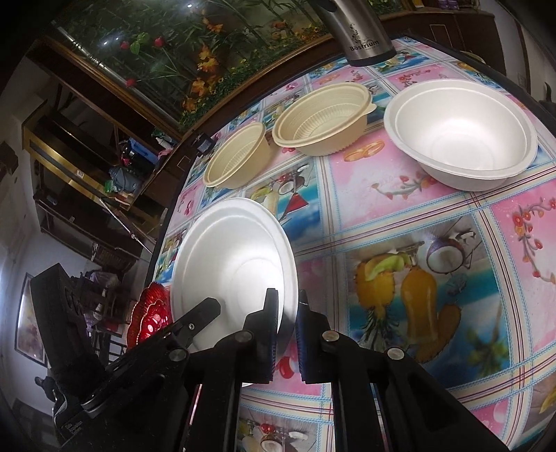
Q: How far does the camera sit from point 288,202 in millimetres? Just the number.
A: 267
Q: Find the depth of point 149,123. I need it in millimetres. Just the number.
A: 1295
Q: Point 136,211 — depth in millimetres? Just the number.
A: 1914
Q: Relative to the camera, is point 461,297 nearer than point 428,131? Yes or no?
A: yes
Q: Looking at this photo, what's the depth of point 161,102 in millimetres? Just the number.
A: 1135
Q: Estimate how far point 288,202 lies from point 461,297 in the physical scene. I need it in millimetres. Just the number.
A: 218
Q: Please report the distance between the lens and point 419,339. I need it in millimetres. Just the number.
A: 115
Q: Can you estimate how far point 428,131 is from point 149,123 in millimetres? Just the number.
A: 1859
